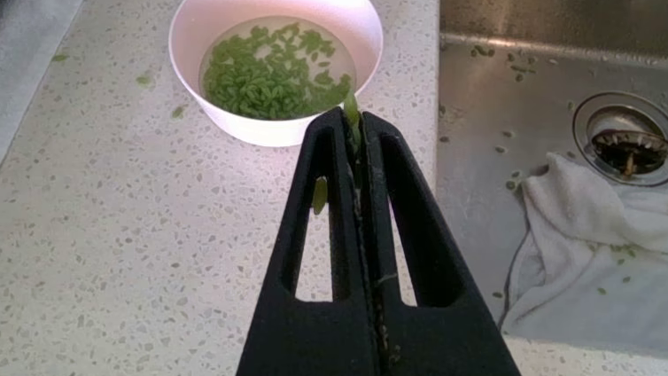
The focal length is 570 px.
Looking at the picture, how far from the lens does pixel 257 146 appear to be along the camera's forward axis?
329 mm

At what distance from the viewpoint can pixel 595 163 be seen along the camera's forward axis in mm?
600

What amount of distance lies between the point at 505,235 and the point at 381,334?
1.670 ft

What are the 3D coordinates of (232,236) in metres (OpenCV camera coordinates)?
(-0.056, 0.026, 0.308)

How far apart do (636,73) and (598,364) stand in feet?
1.536

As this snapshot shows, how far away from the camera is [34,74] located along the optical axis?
34.5cm

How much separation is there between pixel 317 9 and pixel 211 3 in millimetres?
66

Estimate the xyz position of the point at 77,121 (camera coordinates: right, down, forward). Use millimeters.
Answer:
(-156, -40, 335)

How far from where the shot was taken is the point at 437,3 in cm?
38.2

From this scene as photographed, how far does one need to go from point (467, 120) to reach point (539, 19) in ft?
0.446

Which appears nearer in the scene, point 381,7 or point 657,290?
point 381,7

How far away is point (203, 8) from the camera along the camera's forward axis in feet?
1.070

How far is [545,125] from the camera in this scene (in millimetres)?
614

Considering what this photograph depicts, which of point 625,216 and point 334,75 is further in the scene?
point 625,216

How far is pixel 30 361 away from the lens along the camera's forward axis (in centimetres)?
28.3

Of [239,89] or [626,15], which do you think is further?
[626,15]

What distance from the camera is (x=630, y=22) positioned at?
0.615 m

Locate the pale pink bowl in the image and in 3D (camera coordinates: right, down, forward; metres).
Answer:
[275,52], at (-0.037, -0.084, 0.348)
